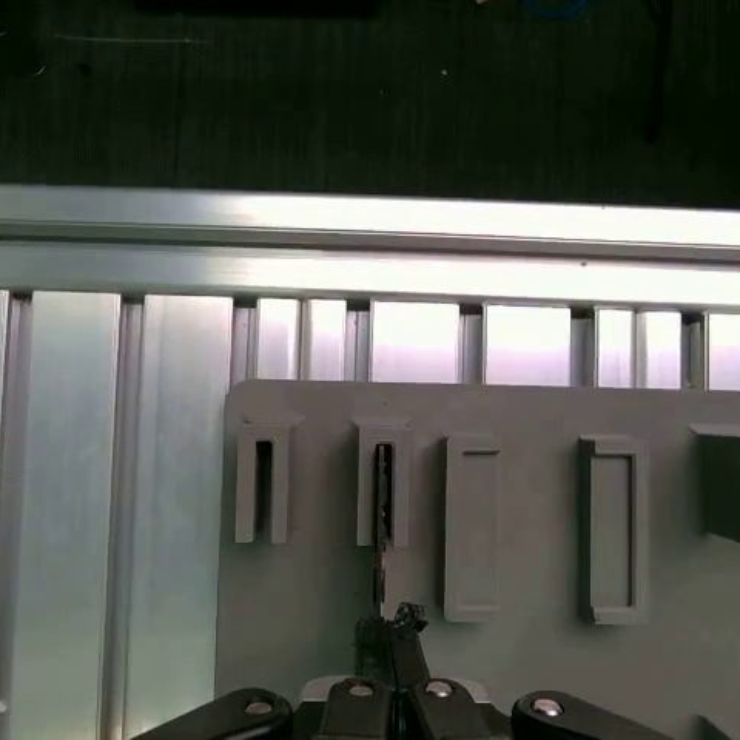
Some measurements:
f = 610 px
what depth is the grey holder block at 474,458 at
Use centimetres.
19.6 cm

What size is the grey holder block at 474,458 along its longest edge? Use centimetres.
5.8 cm

